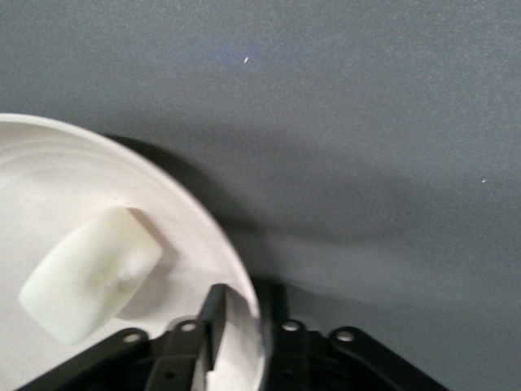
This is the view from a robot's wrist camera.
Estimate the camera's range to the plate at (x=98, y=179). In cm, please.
Approximately 14.4cm
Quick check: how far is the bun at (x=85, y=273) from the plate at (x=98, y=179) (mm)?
Approximately 42mm
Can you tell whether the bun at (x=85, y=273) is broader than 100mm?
No
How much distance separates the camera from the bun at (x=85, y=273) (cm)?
Approximately 13.6cm
